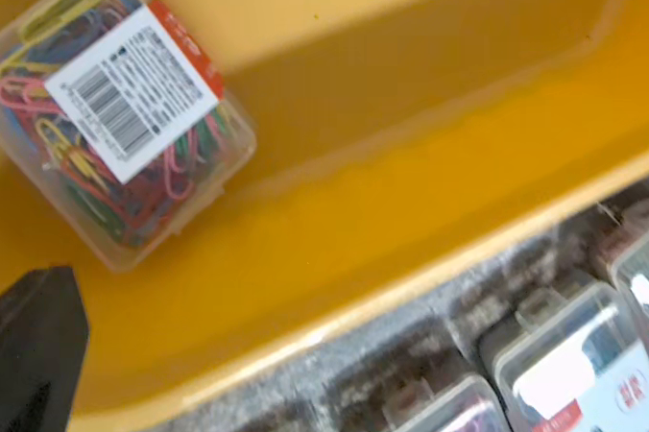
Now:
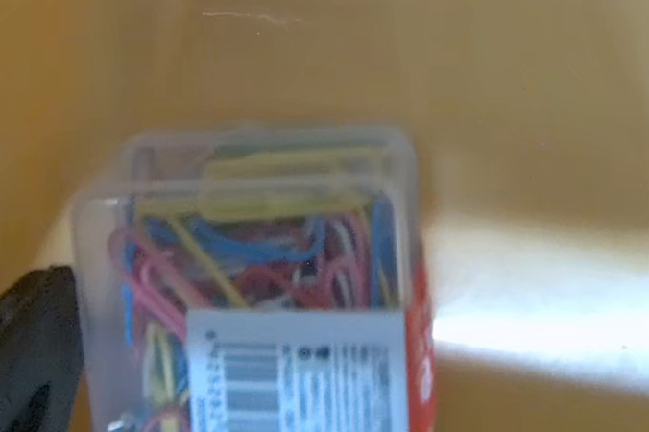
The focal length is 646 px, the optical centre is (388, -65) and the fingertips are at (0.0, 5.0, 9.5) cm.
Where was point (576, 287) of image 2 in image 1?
out of view
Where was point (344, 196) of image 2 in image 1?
out of view
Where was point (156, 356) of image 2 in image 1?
[46, 129]
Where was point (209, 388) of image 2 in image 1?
[79, 110]
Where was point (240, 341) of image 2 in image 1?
[79, 77]
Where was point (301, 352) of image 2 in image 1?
[112, 58]
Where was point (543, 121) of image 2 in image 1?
out of view
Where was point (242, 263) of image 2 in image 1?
[63, 54]
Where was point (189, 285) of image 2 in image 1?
[42, 79]
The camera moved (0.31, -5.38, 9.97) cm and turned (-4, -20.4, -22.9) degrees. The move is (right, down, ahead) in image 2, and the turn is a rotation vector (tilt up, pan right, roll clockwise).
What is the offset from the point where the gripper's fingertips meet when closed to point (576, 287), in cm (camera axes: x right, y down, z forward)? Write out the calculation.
Same point in image 1: out of view, so can't triangulate
Depth ≈ 11.2 cm
Right of the camera ≈ 3.3 cm
Down from the camera ≈ 5.7 cm
From the fingertips = (right, down, depth) - fingertips = (3.3, 5.7, 11.2) - (0.0, 5.0, 9.5) = (3.3, 0.7, 1.7) cm
Between the fingers? maybe
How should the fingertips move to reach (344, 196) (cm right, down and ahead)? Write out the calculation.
Same point in image 1: out of view, so can't triangulate
Depth ≈ 9.0 cm
Right of the camera ≈ -0.6 cm
Down from the camera ≈ 3.4 cm
From the fingertips = (right, down, depth) - fingertips = (-0.6, 3.4, 9.0) - (0.0, 5.0, 9.5) = (-0.6, -1.6, -0.5) cm
Between the fingers? maybe
